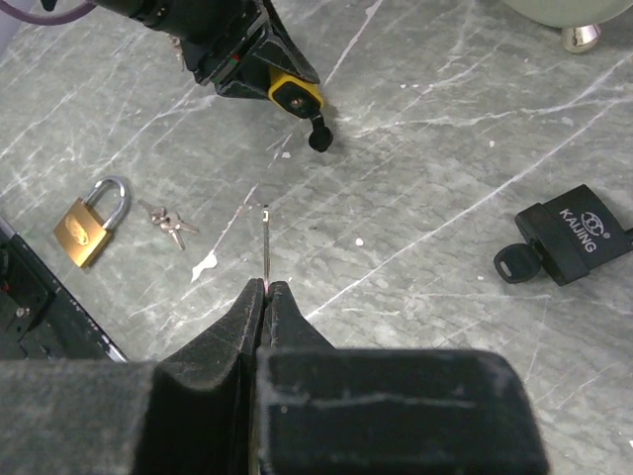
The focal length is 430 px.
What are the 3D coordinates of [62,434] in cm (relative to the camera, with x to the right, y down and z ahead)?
(-1.8, 1.4, 2.9)

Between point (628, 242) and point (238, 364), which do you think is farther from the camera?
point (628, 242)

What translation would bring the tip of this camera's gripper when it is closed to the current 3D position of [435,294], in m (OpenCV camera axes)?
(0.108, 0.026, 0.192)

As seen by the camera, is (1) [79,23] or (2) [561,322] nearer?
(2) [561,322]

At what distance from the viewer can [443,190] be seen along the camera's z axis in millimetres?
356

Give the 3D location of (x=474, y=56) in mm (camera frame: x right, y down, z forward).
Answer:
(133, -154, 372)

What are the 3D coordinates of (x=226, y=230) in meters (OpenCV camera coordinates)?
(-0.087, -0.007, 0.413)

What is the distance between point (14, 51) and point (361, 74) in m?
0.537

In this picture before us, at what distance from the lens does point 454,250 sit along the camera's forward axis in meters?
0.343

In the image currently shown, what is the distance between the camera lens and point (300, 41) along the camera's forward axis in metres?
0.434

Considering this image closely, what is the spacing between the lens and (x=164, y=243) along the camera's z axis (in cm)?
43.3

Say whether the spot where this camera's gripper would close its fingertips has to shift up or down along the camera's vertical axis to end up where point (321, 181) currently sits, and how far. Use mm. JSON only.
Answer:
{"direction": "up", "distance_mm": 69}

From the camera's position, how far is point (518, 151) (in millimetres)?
344

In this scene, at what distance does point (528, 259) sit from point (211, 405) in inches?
12.03

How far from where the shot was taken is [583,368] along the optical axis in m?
0.301

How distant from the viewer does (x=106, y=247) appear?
1.500ft

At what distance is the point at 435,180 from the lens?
36.0cm

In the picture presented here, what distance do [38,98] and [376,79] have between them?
462 millimetres

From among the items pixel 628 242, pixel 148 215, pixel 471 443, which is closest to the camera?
pixel 471 443

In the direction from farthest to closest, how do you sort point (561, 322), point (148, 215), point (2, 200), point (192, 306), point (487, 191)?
point (2, 200) → point (148, 215) → point (192, 306) → point (487, 191) → point (561, 322)

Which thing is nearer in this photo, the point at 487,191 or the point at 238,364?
the point at 238,364

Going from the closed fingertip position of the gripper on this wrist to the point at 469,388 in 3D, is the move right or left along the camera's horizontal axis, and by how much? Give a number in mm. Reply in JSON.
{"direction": "right", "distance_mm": 28}

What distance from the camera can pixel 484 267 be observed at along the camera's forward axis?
0.334 metres

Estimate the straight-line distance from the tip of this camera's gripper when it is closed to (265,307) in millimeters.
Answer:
33

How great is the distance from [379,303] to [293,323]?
26.0 cm

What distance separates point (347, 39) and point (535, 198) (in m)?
0.227

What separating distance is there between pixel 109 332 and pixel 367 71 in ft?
1.200
